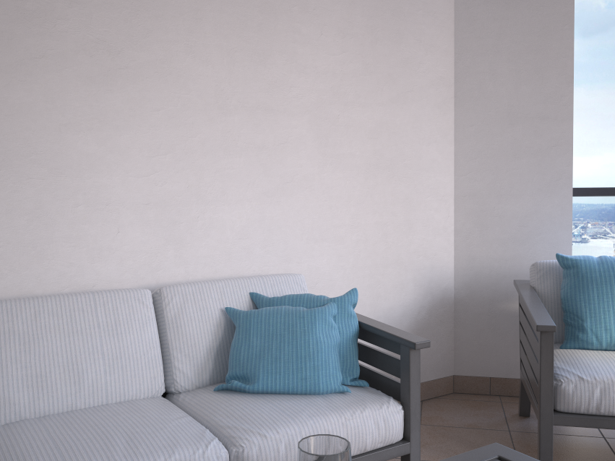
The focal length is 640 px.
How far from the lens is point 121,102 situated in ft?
7.96

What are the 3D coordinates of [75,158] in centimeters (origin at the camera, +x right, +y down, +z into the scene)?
(-86, -27, 235)

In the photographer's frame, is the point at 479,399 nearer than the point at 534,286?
No

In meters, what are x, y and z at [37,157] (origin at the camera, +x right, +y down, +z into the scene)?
(-0.97, -0.26, 2.27)

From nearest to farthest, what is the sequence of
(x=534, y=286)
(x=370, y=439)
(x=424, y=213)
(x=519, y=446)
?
1. (x=370, y=439)
2. (x=519, y=446)
3. (x=534, y=286)
4. (x=424, y=213)

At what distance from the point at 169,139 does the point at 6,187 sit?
0.64m

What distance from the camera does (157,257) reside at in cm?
254

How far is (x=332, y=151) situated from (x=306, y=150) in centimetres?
14

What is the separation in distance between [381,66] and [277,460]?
1.96 meters

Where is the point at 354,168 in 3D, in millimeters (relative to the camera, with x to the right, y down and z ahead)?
(224, -295, 3058)

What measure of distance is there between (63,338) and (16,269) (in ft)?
1.14

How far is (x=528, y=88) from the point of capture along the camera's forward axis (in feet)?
10.9

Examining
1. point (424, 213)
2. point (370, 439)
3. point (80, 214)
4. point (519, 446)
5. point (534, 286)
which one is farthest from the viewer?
point (424, 213)

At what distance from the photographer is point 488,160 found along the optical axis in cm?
339

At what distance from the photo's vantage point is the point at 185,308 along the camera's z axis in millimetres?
2372

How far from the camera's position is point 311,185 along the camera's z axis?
9.61 feet

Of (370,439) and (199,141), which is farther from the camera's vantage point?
(199,141)

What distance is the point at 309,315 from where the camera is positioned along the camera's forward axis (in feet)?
7.62

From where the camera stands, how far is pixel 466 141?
11.2 ft

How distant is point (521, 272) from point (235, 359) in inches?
70.4

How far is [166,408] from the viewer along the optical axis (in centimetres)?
210

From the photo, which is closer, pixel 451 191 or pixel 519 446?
pixel 519 446

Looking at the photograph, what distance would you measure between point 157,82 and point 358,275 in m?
1.31
